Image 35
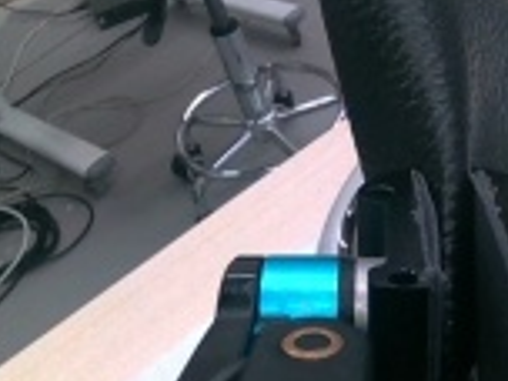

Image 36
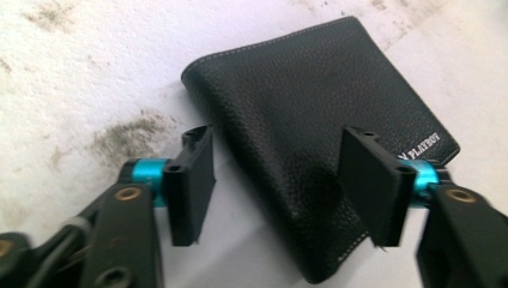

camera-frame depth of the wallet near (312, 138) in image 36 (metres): 0.11
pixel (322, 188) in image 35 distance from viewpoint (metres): 0.38
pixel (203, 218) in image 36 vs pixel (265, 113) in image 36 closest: pixel (203, 218) in image 36
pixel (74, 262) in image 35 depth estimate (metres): 1.38
